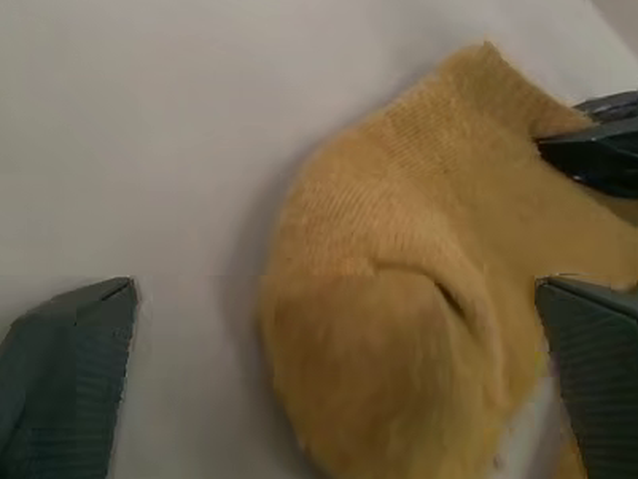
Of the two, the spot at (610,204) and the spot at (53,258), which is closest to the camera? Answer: That would be the spot at (53,258).
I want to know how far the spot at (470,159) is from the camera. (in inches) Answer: 6.9 inches or so.
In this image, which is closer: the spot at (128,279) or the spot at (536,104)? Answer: Pretty sure it's the spot at (128,279).
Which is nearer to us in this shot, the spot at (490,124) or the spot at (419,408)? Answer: Pretty sure it's the spot at (419,408).
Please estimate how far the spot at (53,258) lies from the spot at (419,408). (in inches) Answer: approx 2.5 inches
